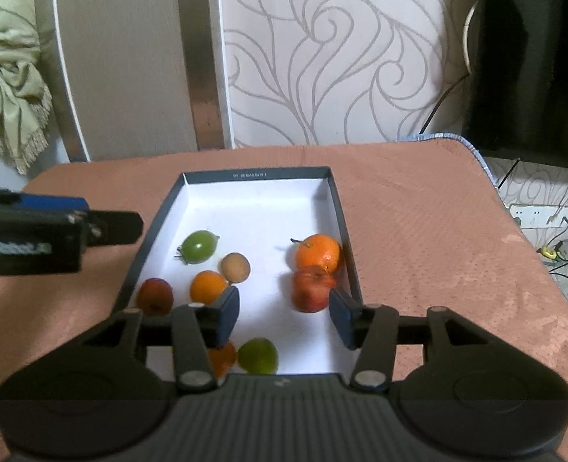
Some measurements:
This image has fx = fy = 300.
Report the depth value at pixel (181, 343). In metres, please. Answer: 0.072
Looking at this photo, is pixel (320, 294) farther from the camera than pixel (211, 93)? Yes or no? Answer: No
How far off is pixel (468, 169) from pixel (211, 93)? In metres, please. Answer: 0.458
Pixel (269, 203) and pixel (468, 169): how much farther off is the second one? In metres, please. Answer: 0.081
